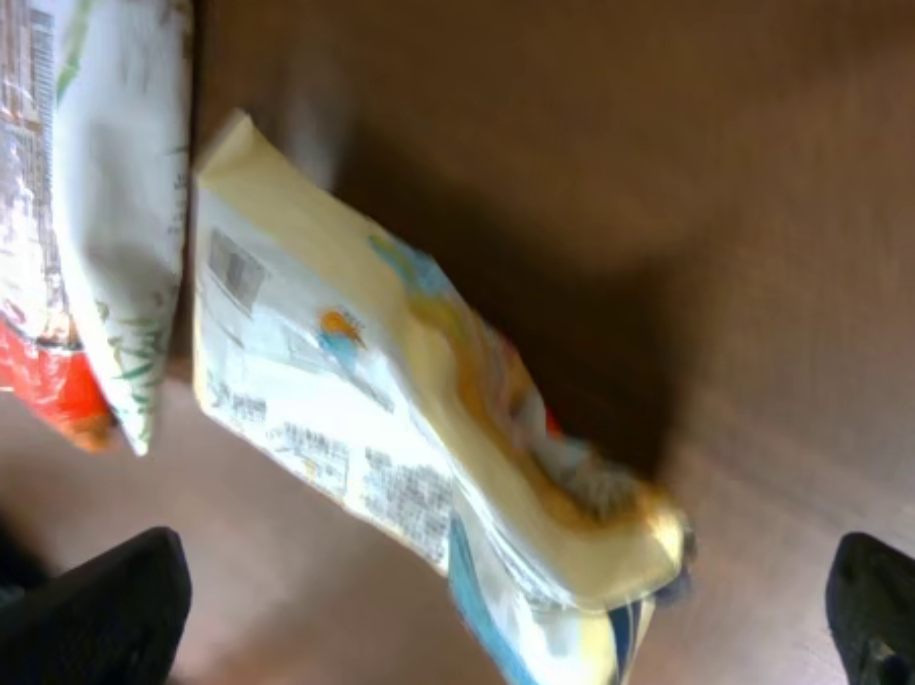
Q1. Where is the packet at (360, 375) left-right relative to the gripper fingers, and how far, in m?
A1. Roughly 0.038 m left.

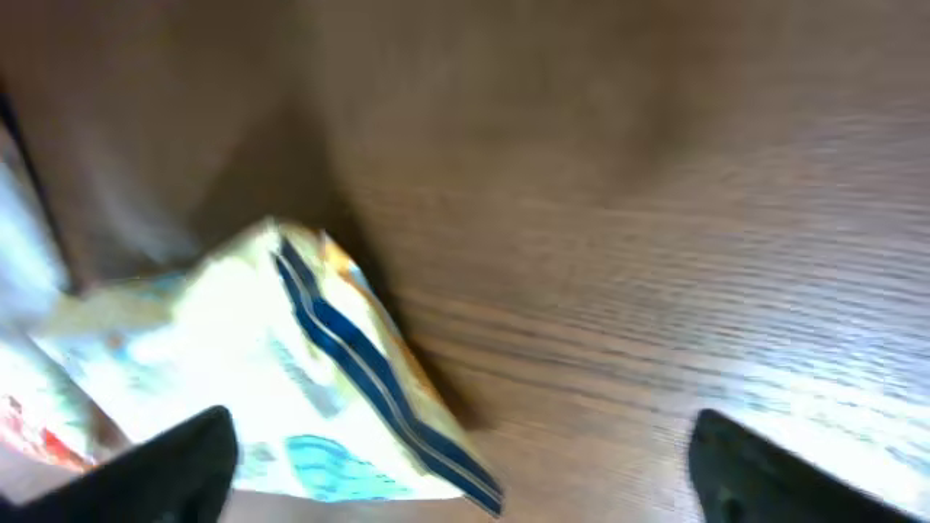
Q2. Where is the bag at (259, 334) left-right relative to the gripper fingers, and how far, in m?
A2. Roughly 0.069 m left.

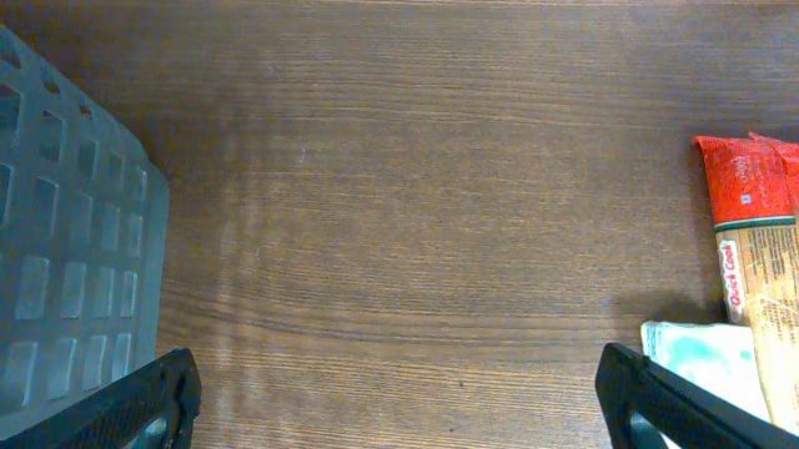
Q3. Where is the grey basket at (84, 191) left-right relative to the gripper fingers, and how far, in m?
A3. Roughly 0.170 m left.

